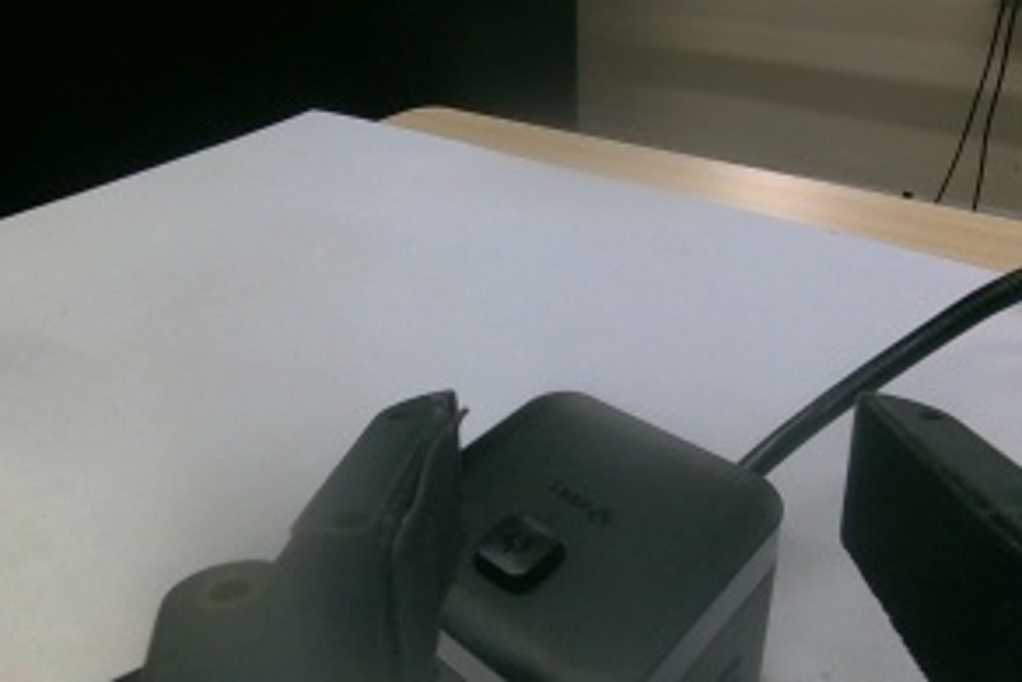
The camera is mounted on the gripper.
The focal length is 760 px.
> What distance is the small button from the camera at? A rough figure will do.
That's 0.13 m.
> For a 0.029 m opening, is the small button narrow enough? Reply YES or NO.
YES.
